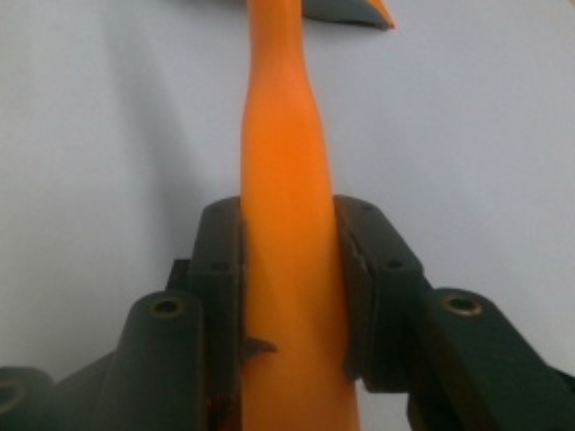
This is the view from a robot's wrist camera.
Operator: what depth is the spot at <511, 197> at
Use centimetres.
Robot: Depth: 23 centimetres.
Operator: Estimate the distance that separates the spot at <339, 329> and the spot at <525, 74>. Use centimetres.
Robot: About 27 centimetres, straight-line.
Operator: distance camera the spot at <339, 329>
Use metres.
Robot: 0.09 metres.
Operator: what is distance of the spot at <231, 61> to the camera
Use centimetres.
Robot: The camera is 22 centimetres from the spot at <231, 61>.
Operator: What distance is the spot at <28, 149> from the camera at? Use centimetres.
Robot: The depth is 17 centimetres.
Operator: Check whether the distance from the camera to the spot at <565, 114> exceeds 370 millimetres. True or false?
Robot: false
